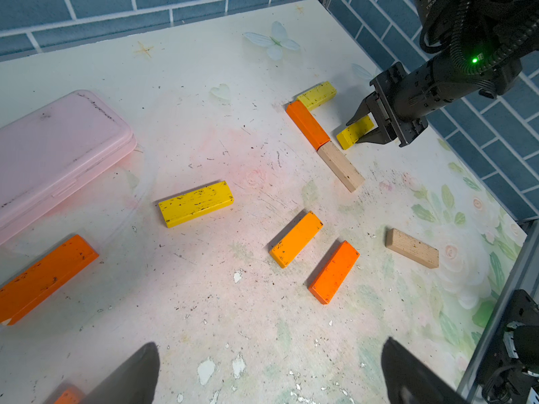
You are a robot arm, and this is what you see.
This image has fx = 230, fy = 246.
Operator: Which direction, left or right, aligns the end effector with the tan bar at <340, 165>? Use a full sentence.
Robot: The lateral correction needed for the tan bar at <340, 165> is to the right.
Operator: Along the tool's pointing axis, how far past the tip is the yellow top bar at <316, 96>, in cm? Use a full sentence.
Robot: The remaining forward travel before the fingers are even with the yellow top bar at <316, 96> is 39.7 cm.
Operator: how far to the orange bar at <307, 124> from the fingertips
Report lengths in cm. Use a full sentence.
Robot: The straight-line distance between the gripper tips and the orange bar at <307, 124> is 34.8 cm.
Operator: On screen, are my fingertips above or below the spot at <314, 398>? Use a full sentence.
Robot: In the image, the fingertips are above the spot at <314, 398>.
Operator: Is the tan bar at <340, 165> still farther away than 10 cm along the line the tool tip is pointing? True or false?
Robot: True
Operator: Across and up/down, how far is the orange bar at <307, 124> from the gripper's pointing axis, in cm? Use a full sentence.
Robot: In the gripper's frame, pointing the fingers straight at the orange bar at <307, 124> calls for a shift of 6.3 cm right and 4.3 cm up.
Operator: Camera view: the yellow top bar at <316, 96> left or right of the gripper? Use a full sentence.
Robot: The side of the gripper that the yellow top bar at <316, 96> is on is the right.
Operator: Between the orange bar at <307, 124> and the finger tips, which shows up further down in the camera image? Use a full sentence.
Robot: In the camera image, the finger tips appear further down.
